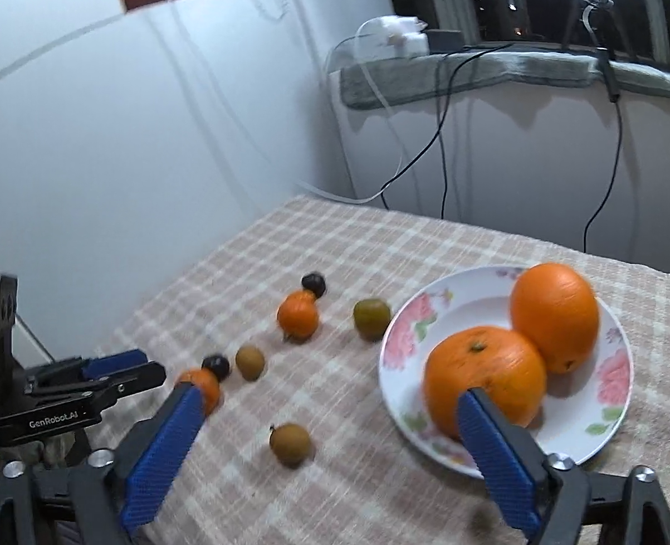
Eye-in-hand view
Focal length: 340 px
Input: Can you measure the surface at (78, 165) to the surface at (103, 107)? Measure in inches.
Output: 3.2 in
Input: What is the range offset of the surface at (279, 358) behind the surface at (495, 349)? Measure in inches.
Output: 4.9 in
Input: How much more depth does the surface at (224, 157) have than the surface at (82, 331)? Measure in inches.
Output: 4.6 in
